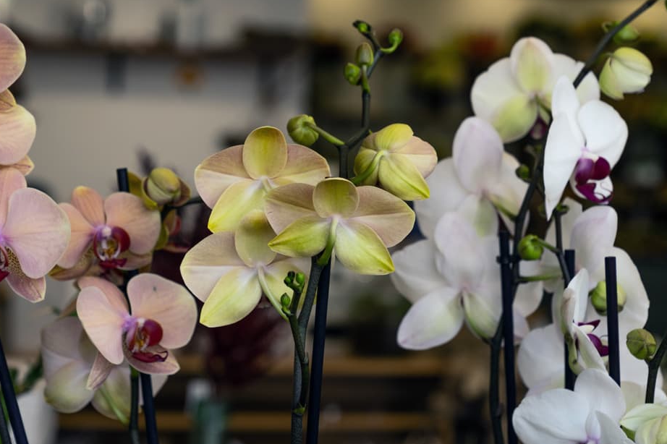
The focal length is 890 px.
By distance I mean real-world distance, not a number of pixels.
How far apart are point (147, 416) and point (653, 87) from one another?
20.5 feet

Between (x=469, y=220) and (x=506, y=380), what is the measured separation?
0.30 feet

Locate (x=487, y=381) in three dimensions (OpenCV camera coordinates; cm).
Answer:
(31, 32, 178)

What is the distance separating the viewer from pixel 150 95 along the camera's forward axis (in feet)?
15.6

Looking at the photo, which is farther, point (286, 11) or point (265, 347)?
point (286, 11)

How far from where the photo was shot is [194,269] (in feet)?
1.38

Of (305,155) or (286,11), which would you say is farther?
(286,11)

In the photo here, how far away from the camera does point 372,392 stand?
10.8 feet

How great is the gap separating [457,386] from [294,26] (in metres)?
2.90

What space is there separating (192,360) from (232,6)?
94.1 inches

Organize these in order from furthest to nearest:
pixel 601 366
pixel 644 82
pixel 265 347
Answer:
pixel 265 347
pixel 644 82
pixel 601 366

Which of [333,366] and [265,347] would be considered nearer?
[265,347]

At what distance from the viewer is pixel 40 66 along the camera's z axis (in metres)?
4.70

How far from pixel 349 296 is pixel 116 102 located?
1.62 metres

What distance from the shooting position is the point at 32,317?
176 inches

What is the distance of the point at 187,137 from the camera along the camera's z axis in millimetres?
4812

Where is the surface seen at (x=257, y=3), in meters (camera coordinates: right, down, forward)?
(-0.41, -1.18, 4.81)

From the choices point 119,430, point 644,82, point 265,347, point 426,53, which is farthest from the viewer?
point 426,53

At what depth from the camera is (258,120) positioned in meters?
4.83

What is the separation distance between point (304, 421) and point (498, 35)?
11.3 ft

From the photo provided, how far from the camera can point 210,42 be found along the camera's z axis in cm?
475

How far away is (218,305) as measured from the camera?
16.3 inches

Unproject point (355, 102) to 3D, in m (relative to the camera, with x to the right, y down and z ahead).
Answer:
(0.14, -0.76, 5.69)
